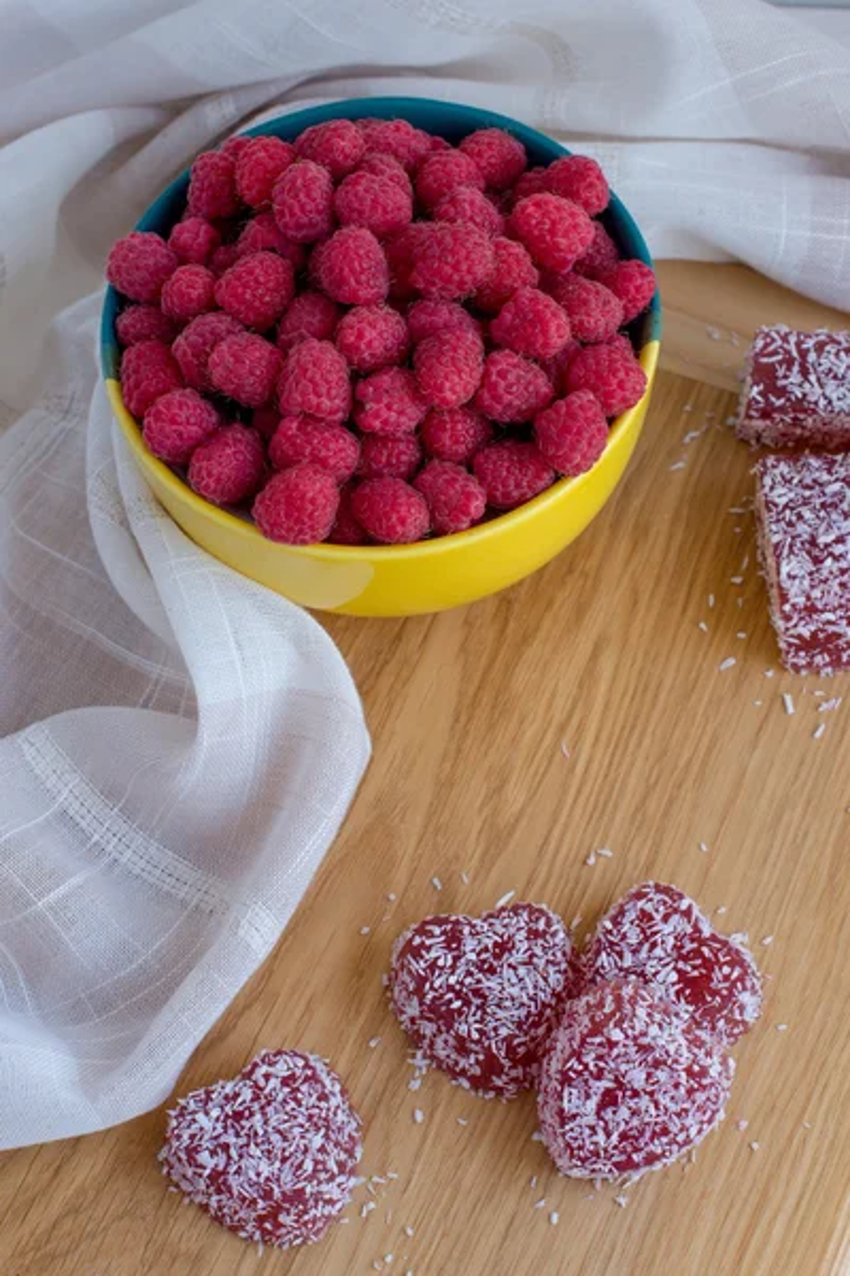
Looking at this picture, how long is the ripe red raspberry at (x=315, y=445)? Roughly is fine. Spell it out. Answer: Two centimetres
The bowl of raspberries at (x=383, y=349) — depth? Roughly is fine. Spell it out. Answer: Fifty-six centimetres
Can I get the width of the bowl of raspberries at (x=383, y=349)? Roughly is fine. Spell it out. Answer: Fourteen centimetres
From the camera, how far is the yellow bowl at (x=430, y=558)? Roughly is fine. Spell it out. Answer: Fifty-seven centimetres
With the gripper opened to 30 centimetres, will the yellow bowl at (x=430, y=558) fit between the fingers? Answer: Yes
